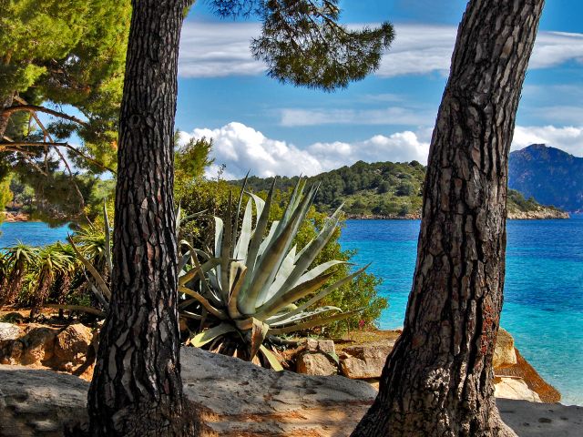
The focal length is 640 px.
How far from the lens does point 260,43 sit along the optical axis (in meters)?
7.41

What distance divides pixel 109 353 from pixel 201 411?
664 millimetres

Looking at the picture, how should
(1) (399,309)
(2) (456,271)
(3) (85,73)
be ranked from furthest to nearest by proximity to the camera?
(1) (399,309), (3) (85,73), (2) (456,271)

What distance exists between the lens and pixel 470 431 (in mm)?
2709

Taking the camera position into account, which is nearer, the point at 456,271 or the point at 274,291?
the point at 456,271

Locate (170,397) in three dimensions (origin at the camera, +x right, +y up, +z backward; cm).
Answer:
(-55, -82, -291)

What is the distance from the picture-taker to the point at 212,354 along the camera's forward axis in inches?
170

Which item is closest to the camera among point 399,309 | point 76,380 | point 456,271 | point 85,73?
point 456,271

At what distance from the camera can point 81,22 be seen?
396 inches

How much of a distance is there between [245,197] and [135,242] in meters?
6.04

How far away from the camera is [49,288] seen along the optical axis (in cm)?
679

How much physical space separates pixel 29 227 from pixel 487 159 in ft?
224

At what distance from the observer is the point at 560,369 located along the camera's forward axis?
1171cm

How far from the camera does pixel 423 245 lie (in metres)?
2.68

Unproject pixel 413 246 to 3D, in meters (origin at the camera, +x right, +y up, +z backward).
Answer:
(7.99, -1.83, -41.88)

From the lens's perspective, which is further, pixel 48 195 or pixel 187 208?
pixel 48 195

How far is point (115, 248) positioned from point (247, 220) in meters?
3.42

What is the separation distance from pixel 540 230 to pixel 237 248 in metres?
67.9

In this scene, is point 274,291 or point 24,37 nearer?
point 274,291

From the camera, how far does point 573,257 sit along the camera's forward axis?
38.3 m

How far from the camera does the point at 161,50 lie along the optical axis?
3.01m

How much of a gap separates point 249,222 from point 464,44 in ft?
12.9

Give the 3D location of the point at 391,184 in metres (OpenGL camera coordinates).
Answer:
(9.17, 3.14, -58.56)
